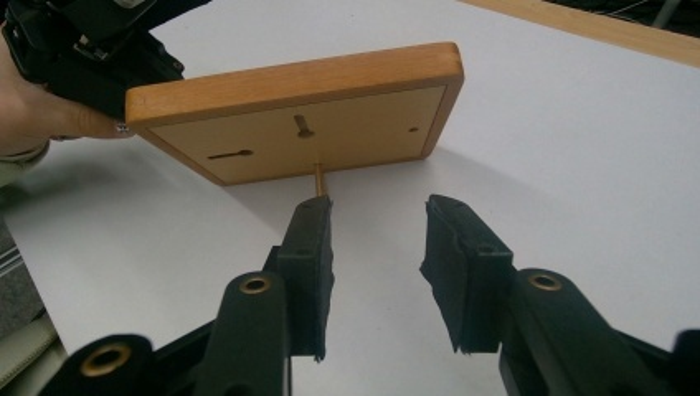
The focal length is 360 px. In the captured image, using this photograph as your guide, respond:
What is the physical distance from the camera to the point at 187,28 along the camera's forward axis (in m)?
0.456

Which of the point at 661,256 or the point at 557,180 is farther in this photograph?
the point at 557,180

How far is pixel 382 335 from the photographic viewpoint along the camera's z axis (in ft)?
0.680

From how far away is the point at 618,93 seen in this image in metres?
0.313

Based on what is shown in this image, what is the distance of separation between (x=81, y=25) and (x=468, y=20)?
14.74 inches

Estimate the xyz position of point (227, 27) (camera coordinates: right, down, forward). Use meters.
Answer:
(-0.154, -0.215, 0.450)

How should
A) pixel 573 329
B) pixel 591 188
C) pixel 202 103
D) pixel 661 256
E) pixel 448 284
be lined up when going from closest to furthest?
pixel 573 329 → pixel 448 284 → pixel 202 103 → pixel 661 256 → pixel 591 188

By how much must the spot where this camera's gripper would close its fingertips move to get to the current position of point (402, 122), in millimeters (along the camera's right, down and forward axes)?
(23, -51, 103)

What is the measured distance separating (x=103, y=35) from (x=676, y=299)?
0.358 m

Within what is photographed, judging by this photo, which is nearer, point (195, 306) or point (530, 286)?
point (530, 286)

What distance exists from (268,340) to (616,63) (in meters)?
0.419

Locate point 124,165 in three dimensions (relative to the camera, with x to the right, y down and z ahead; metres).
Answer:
(-0.198, -0.028, 0.314)

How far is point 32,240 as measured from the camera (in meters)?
0.273

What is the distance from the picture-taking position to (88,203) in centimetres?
29.1

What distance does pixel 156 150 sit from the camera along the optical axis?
32.2 centimetres

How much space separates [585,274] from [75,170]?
405 mm

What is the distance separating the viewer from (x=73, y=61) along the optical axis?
0.658ft

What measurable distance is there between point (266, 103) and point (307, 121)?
0.030 metres

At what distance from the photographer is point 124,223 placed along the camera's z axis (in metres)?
0.276

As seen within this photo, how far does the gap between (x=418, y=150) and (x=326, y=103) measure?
0.355 feet

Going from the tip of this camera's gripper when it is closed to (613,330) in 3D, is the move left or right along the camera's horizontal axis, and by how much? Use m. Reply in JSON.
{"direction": "right", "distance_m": 0.032}

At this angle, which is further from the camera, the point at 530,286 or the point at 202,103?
the point at 202,103

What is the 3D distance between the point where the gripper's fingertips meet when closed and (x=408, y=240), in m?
0.137

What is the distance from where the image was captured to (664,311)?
0.200 metres

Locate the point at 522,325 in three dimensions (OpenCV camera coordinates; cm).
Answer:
(3.1, 2.3, 6.4)

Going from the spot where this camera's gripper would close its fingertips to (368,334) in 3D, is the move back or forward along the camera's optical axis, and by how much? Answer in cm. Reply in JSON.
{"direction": "forward", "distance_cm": 9.7}

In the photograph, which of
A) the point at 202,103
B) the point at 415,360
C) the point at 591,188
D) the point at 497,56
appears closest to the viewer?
the point at 202,103
